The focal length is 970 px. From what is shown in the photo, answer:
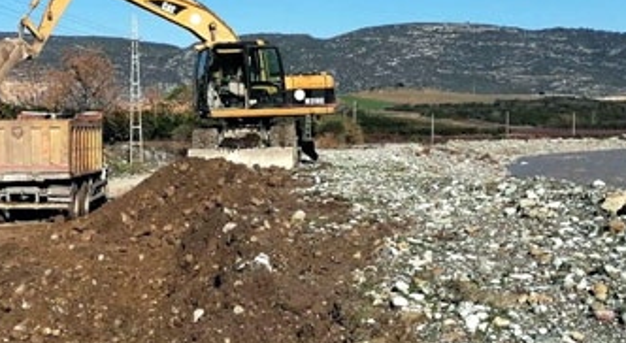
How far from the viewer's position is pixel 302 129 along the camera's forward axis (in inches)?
1035

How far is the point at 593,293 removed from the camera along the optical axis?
885cm

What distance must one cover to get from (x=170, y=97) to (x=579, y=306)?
54.4m

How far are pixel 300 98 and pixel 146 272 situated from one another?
41.0 ft

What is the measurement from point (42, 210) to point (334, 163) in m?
11.0

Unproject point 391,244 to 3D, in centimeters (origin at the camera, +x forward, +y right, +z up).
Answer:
(1136, 88, -83)

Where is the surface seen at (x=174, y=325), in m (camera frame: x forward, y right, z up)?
(9.55, -1.37, -1.52)

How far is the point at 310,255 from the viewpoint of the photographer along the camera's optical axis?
36.5 feet

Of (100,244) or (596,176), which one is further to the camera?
(596,176)

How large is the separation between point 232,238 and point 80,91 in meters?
52.7

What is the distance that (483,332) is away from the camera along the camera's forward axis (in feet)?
26.4

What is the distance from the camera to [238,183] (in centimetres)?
1750

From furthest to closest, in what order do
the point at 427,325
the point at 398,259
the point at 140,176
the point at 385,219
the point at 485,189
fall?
1. the point at 140,176
2. the point at 485,189
3. the point at 385,219
4. the point at 398,259
5. the point at 427,325

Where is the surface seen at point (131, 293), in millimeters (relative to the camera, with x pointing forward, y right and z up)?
(11301, -2135, -1434)

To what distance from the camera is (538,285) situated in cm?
926

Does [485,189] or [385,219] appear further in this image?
[485,189]

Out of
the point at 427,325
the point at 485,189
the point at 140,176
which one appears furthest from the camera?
the point at 140,176

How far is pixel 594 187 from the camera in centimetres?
1541

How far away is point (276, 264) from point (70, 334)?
2317 millimetres

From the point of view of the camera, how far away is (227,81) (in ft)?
76.8

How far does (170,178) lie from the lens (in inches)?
744

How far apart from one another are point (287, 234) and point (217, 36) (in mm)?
12322

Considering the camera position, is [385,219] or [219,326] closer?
[219,326]
